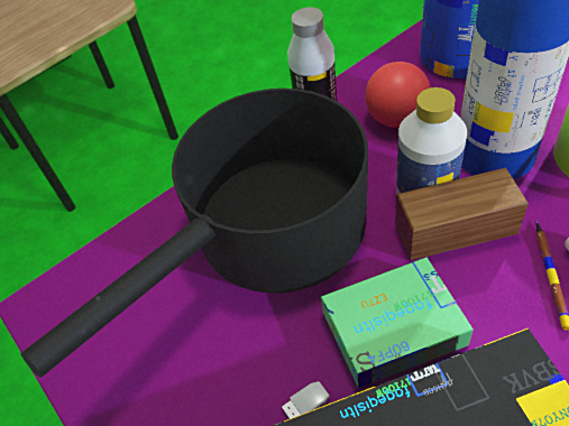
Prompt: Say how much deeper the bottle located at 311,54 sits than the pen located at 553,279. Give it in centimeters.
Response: 7.8 cm

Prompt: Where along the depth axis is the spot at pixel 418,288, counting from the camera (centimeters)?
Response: 49.3 cm

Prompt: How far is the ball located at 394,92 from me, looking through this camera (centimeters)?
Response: 60.0 cm

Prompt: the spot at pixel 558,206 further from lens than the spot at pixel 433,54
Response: No

